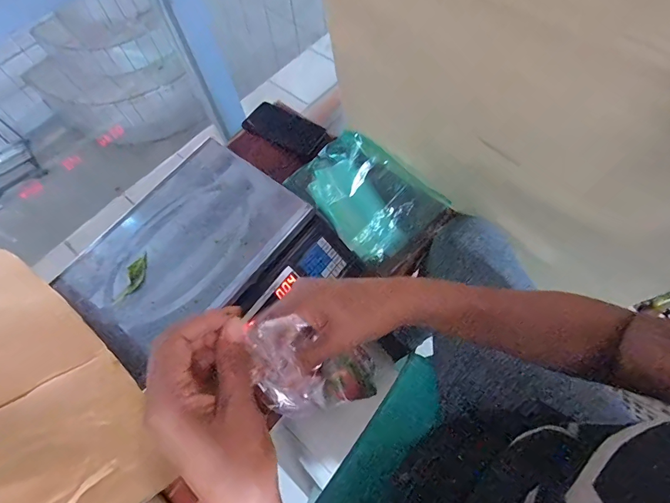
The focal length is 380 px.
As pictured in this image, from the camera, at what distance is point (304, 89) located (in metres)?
1.238

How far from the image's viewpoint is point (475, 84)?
17.05 inches

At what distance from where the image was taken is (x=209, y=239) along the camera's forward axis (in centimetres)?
55.6

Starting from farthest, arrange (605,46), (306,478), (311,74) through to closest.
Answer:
(311,74)
(306,478)
(605,46)

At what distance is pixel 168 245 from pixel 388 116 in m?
0.377

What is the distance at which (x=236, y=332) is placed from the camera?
0.259 m

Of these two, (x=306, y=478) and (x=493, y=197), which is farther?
(x=306, y=478)

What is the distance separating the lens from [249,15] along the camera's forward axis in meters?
1.933

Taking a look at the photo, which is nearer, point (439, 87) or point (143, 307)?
point (439, 87)

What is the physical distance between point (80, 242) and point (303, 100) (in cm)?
79.8

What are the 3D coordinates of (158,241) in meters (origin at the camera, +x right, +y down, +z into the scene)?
(-0.256, -0.014, 0.556)

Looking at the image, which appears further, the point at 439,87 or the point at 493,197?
the point at 493,197

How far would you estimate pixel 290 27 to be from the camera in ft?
6.157

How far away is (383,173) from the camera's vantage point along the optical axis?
63.7 cm

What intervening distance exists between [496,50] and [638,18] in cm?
12.9

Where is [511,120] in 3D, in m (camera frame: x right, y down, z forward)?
(0.202, -0.150, 0.438)

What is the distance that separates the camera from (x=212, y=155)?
60.2cm

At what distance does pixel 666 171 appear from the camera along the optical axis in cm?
36.9

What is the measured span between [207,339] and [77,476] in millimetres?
196

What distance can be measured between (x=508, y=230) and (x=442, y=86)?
258mm

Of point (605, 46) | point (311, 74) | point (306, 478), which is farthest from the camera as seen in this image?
point (311, 74)

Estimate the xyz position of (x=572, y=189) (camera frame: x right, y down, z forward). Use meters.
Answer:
(0.280, -0.073, 0.451)

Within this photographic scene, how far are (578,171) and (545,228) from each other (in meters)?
0.122
